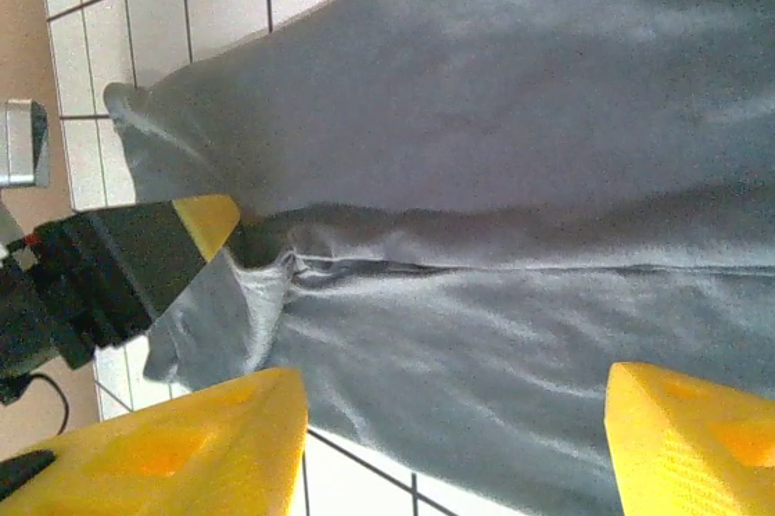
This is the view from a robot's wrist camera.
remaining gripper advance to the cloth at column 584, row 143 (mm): 112
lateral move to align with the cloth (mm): right by 47
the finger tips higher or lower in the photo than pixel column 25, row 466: higher
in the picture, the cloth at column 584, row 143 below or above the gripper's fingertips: above
